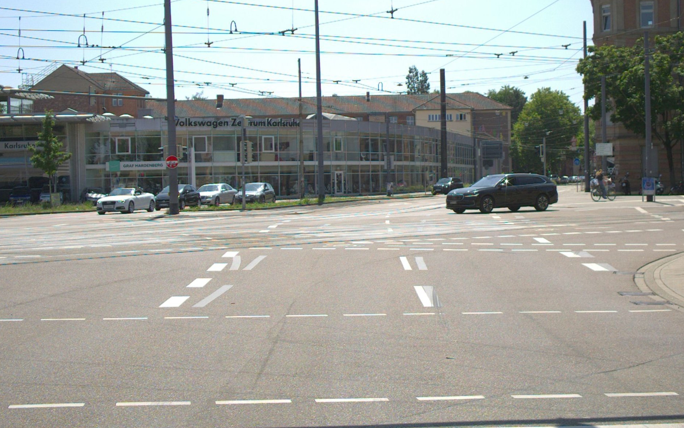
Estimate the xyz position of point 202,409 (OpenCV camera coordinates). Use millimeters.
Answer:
(-958, 1336, 8609)

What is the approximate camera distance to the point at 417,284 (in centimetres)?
1905

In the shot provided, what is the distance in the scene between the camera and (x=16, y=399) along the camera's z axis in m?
8.91

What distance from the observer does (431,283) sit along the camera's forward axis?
19.3 metres

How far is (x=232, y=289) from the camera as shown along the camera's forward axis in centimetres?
1826

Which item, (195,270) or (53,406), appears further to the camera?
(195,270)

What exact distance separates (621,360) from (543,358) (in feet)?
2.25

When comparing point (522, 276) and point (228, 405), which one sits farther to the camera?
point (522, 276)

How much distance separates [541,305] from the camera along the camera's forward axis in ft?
52.9

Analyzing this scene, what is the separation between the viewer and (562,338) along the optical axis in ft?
41.7

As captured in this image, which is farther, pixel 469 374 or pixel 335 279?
pixel 335 279

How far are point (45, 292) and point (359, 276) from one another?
520 cm

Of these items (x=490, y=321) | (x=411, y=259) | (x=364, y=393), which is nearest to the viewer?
(x=364, y=393)

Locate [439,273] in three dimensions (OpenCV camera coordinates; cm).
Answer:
(165, 99, 2114)

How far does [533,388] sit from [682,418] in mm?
1355

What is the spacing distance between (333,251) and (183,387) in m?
16.4

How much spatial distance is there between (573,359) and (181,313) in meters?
5.75

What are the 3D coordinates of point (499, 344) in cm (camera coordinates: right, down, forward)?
(151, 125, 1204)

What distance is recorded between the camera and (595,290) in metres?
18.3

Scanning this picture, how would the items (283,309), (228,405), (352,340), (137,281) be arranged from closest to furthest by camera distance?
1. (228,405)
2. (352,340)
3. (283,309)
4. (137,281)

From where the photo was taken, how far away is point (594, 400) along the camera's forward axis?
354 inches

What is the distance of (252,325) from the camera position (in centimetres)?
1378

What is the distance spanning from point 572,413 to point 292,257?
16132 millimetres
